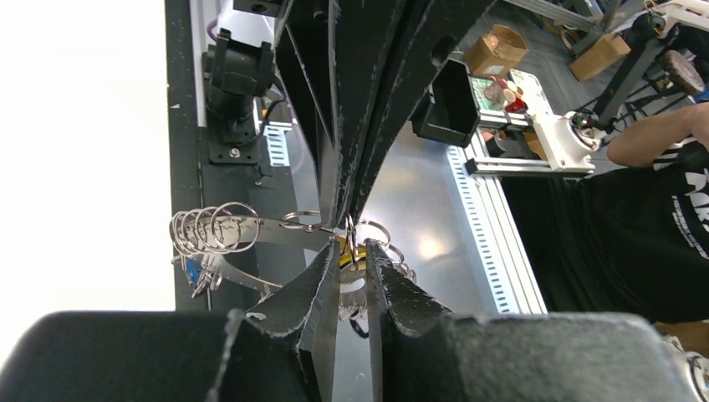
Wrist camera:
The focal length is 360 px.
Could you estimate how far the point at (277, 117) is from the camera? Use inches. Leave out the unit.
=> 23.0
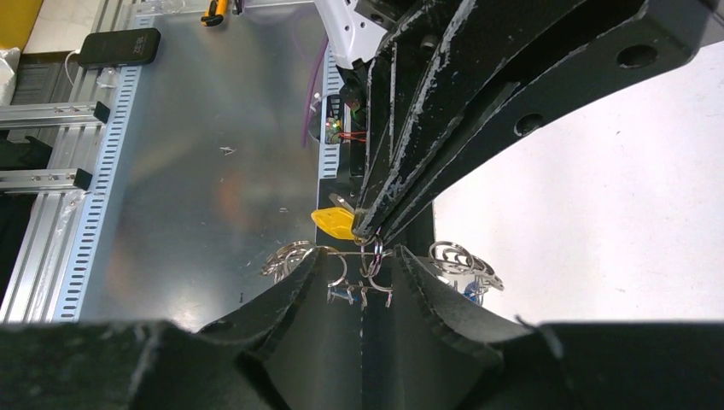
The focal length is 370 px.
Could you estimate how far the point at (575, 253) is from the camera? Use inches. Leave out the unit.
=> 18.8
